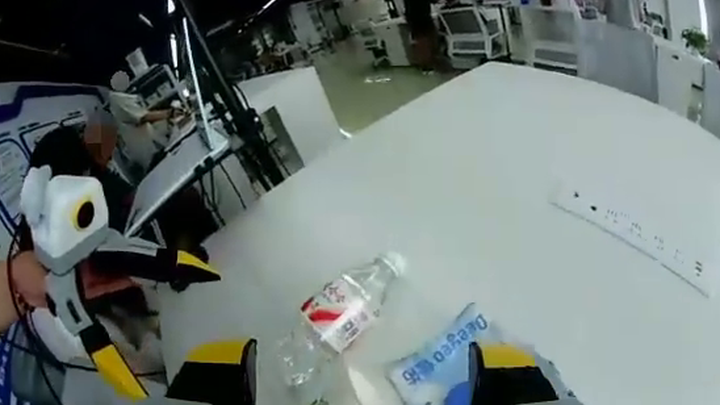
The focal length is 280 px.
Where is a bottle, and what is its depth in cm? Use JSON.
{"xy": [343, 309], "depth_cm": 24.4}
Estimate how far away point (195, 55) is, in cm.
42.8
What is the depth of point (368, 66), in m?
4.065
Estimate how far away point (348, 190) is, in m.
0.468
